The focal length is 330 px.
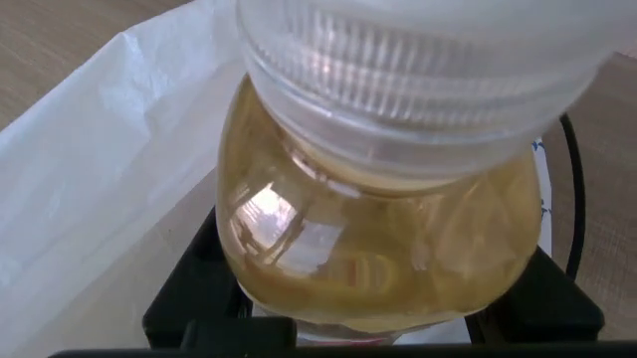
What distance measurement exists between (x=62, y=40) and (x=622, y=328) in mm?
461

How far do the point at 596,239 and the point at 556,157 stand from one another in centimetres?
6.1

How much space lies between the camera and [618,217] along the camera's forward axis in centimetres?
20.8

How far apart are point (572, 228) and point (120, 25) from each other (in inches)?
15.68

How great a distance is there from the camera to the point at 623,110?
0.256m

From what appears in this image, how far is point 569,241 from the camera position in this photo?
0.649 ft

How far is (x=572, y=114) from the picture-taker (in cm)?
25.3

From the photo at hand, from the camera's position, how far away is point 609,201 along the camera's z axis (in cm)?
21.4

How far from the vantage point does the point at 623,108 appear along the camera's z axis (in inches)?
10.11

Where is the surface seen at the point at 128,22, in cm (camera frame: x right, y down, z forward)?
(-17.6, -14.7, 29.9)

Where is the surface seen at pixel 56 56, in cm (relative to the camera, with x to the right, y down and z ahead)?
(-22.5, -10.6, 27.5)

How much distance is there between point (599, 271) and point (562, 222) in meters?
0.033

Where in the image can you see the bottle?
(379, 249)

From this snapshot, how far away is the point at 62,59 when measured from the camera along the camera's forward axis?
0.274 metres

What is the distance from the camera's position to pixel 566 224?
8.00 inches
